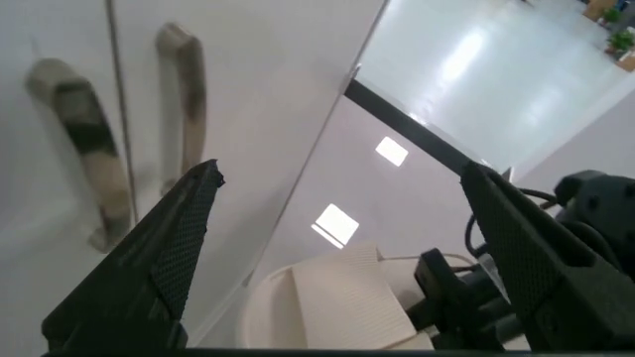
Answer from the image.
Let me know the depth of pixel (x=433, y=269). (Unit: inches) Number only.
10.8
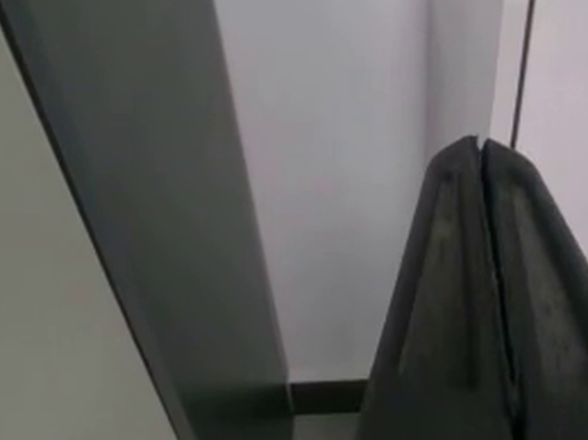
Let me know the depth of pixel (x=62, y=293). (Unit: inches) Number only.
12.9
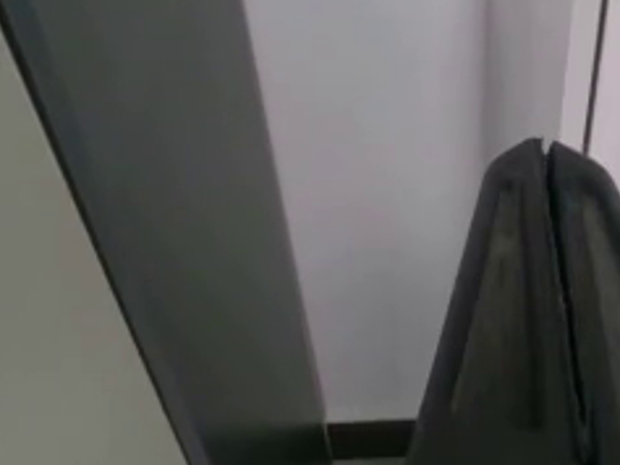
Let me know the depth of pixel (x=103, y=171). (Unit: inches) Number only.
11.4
